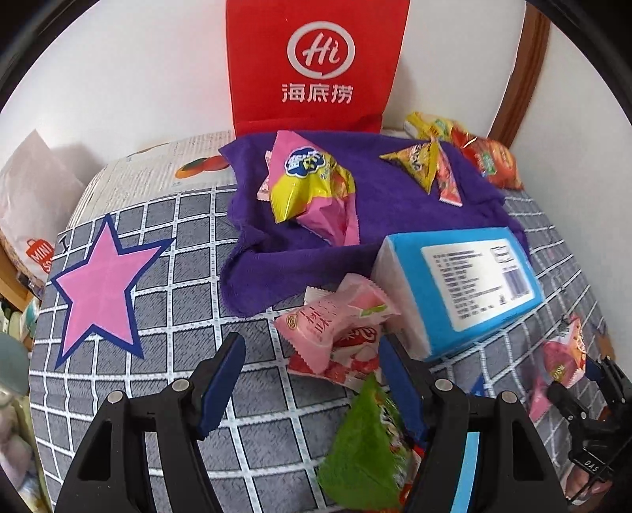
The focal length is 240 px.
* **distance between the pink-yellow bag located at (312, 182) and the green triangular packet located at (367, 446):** 7.4 inches
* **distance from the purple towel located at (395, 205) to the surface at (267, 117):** 8.1 inches
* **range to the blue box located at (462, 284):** 5.6 inches
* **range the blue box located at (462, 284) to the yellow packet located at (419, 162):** 7.8 inches
